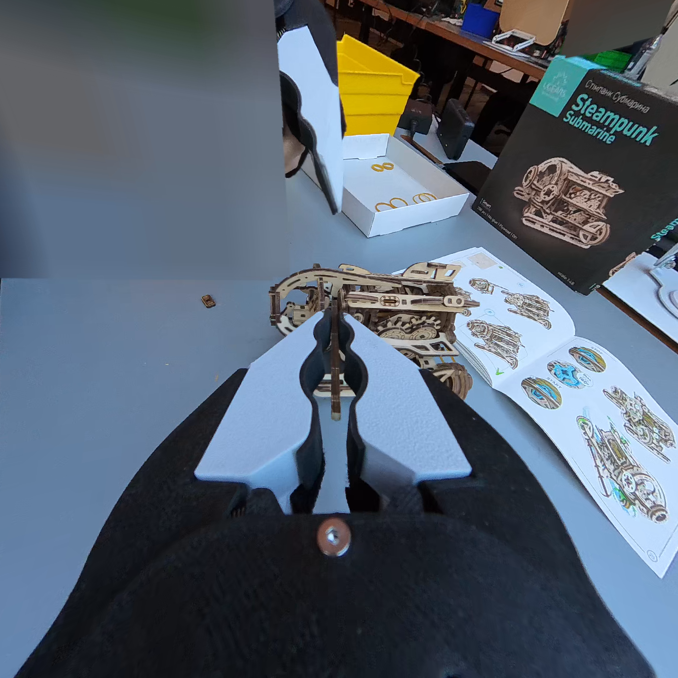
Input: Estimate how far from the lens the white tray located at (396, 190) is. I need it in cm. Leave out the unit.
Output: 42.6
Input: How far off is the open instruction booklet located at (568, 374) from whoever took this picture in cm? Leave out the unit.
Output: 26.3
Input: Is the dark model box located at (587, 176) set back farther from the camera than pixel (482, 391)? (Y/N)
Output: Y
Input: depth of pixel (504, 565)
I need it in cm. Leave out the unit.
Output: 4.7
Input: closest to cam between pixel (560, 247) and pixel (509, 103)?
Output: pixel (560, 247)
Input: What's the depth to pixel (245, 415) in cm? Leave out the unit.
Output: 7.9
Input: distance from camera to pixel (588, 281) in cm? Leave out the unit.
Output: 34.0
